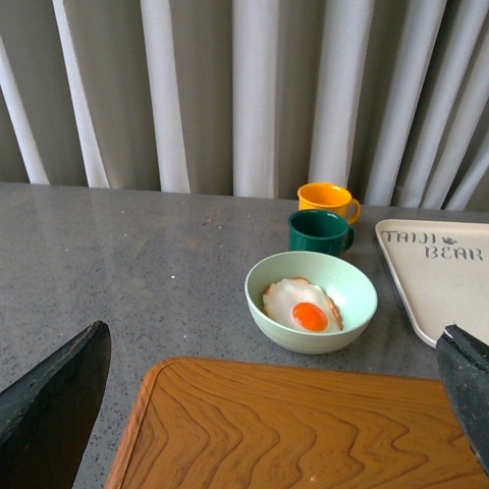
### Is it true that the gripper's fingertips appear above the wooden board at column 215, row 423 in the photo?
Yes

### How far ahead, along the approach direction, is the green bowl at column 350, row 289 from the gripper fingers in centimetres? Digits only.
27.5

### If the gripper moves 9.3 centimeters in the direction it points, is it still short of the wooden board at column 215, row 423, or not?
Yes

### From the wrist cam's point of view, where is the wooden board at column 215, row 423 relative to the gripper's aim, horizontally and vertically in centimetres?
left: 2.3, down: 20.9

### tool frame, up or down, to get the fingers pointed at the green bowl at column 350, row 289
down

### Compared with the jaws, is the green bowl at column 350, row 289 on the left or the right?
right

